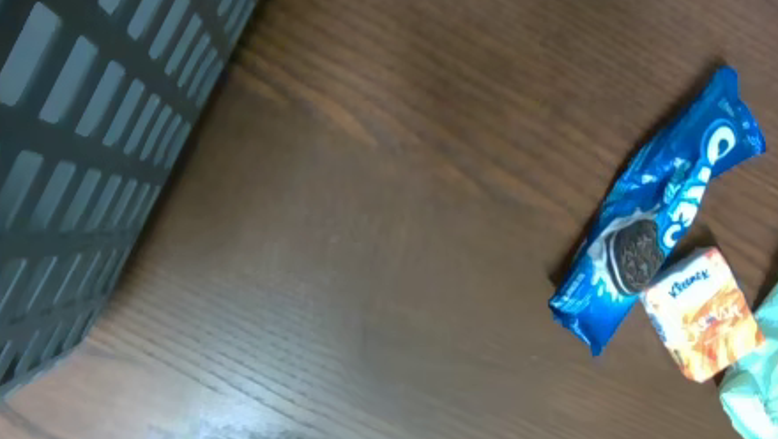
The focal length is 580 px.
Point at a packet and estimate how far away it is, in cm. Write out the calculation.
Position in the image: (711, 138)
Opposite edges: (562, 323), (741, 101)
Span in the image = sqrt((741 - 562)^2 + (323 - 101)^2) = 285 px
True span: about 17.4 cm
Distance = focal length * true span / span in the image = 580 * 17.4 / 285 = 35.4 cm
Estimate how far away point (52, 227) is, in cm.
20.8
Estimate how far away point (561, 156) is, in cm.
37.0
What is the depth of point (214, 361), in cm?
35.7
